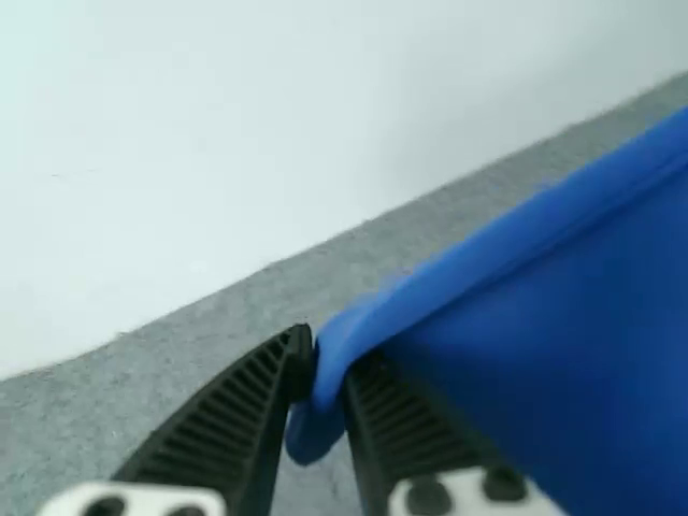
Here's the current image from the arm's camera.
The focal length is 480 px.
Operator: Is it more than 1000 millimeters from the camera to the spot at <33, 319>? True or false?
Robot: False.
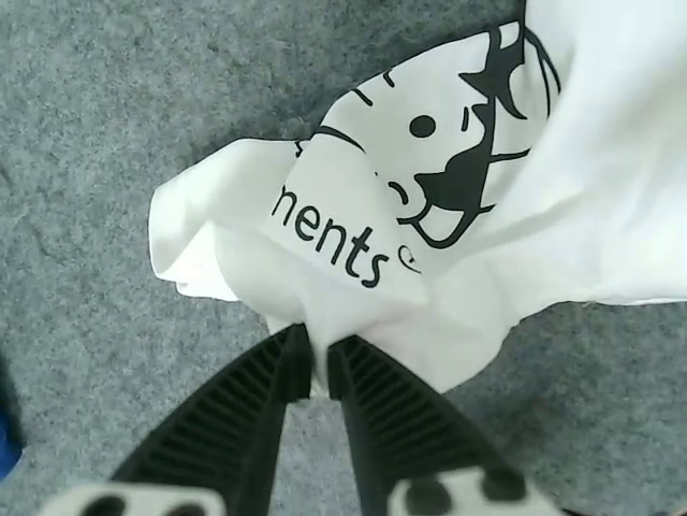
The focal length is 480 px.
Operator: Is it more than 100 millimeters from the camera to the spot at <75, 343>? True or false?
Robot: True.
